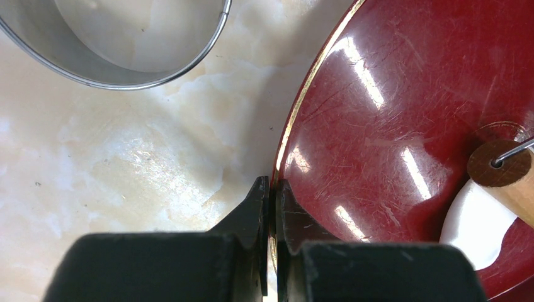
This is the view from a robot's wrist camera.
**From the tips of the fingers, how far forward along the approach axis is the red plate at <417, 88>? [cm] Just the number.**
3.5

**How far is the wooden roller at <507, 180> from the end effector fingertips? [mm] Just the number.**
125

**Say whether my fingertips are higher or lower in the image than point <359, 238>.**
higher

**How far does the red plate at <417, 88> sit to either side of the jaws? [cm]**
7.7 right

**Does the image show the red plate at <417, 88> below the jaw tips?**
no

